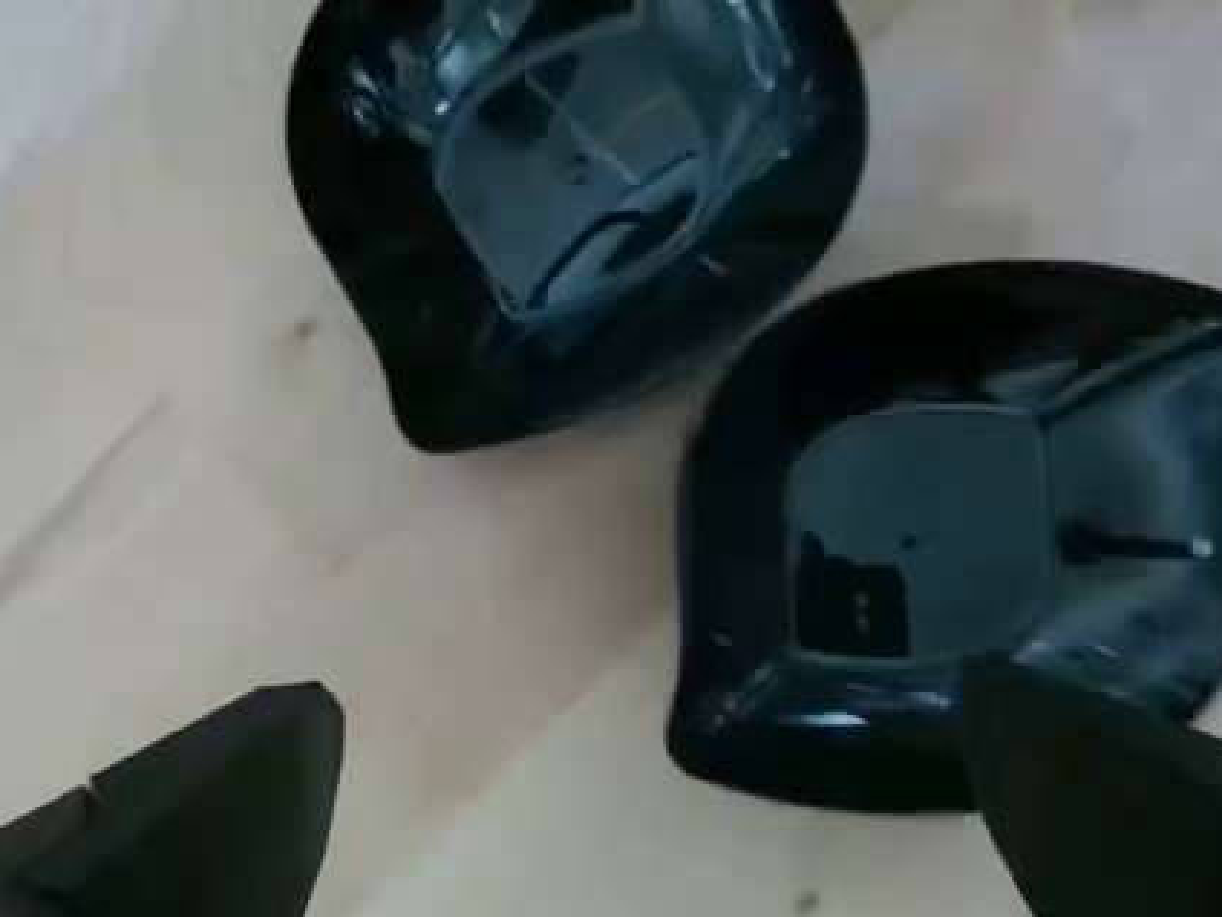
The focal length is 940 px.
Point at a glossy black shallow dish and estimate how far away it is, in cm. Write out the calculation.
Position in the image: (966, 477)
Edge pixels: (951, 808), (981, 264)
Size in the image = sqrt((981 - 951)^2 + (808 - 264)^2) = 545 px
Physical size ≈ 8.4 cm
Depth = focal length * physical size / size in the image = 940 * 8.4 / 545 = 14.5 cm
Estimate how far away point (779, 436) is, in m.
0.145
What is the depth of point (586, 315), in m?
0.146
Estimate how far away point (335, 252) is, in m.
0.151
